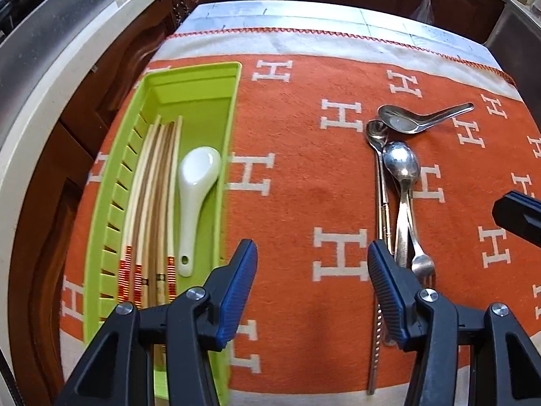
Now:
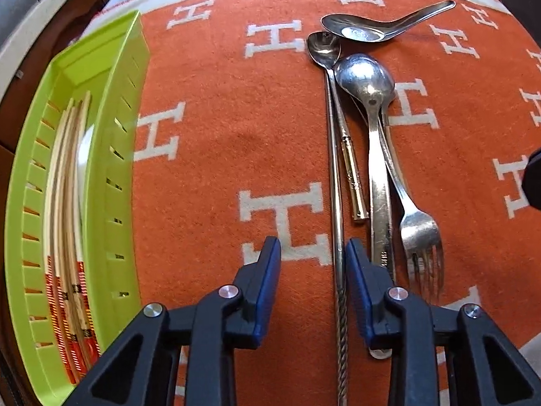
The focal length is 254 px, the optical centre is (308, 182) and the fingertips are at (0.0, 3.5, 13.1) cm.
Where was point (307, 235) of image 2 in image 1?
[355, 261]
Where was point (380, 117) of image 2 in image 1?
[408, 192]
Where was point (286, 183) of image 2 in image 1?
[345, 226]
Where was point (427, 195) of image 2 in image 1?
[430, 246]
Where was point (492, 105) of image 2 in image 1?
[487, 186]
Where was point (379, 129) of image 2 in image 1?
[406, 200]
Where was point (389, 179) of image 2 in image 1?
[408, 233]
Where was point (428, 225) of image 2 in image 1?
[429, 263]
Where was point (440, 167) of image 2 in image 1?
[441, 229]
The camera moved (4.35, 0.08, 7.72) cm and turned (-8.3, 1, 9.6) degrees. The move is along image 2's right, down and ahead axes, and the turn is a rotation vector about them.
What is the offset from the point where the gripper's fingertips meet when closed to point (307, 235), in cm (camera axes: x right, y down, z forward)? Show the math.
Same point in image 1: (355, 261)
Lens distortion: small
Corrected for the turn = (355, 261) rotated by (8.3, -1, -9.6) degrees = (358, 214)
Shift in x = 358 - 307 = 51 px
Pixels from centre = 358 - 308 = 50 px
Depth = (focal length * move right - pixels from centre * move ahead) / shift = (254 * 4.35 - 50 * 7.72) / 51 = (1104.9 - 386) / 51 = 718.9 / 51 = 14.1 cm
Right of the camera = (x - centre x) * depth / focal length = (307 - 308) * 14.1 / 254 = -0.1 cm
Down from the camera = (y - centre y) * depth / focal length = (235 - 182) * 14.1 / 254 = 2.9 cm
From the fingertips = (right, down, depth) - fingertips = (-0.1, 2.9, 14.1) - (0.0, 3.5, 13.1) = (-0.1, -0.6, 1.0) cm
Would closing now pinch that exact spot? maybe
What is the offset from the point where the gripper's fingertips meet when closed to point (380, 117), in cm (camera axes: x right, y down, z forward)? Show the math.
Same point in image 1: (408, 192)
Lens distortion: too large to triangulate
Estimated depth ~ 14.7 cm
Right of the camera ~ 4.4 cm
Down from the camera ~ -4.0 cm
From the fingertips = (right, down, depth) - fingertips = (4.4, -4.0, 14.7) - (0.0, 3.5, 13.1) = (4.4, -7.5, 1.6) cm
Would closing now pinch that exact spot? no
